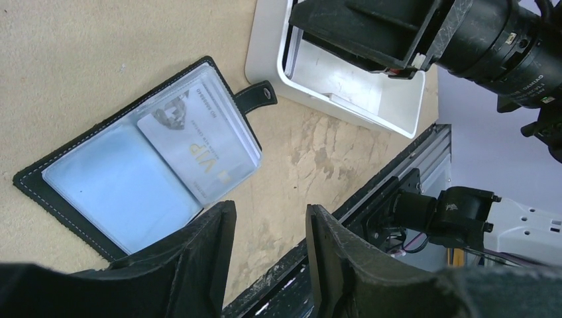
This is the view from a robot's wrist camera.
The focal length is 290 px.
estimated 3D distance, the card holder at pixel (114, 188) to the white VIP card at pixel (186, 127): 2.5 in
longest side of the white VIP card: 3.5 in
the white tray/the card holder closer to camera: the card holder
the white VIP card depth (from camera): 8.3 in
